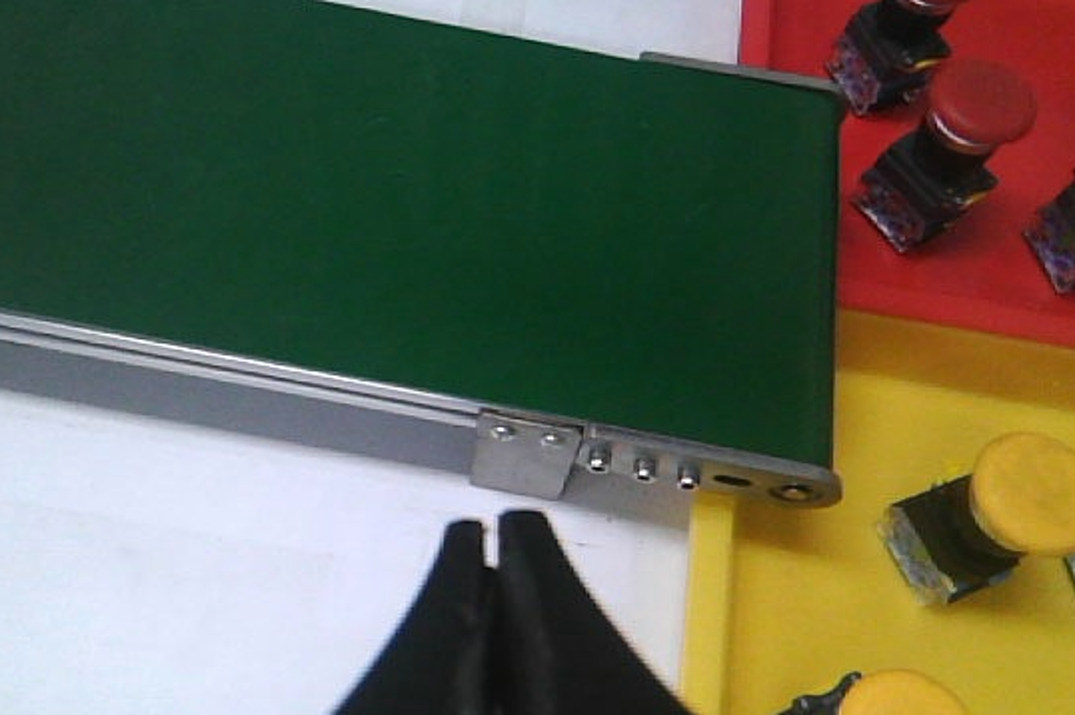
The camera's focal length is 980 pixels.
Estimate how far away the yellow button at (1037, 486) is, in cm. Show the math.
Actual size ≈ 3.6 cm
Edge pixels: (1037, 434), (1037, 554)
Apparent size = 554 - 434 = 120 px
Depth = focal length · actual size / apparent size = 980 · 3.6 / 120 = 29.4 cm
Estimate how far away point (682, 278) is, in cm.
32.8
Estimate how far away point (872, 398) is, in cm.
38.4
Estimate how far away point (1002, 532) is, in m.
0.288
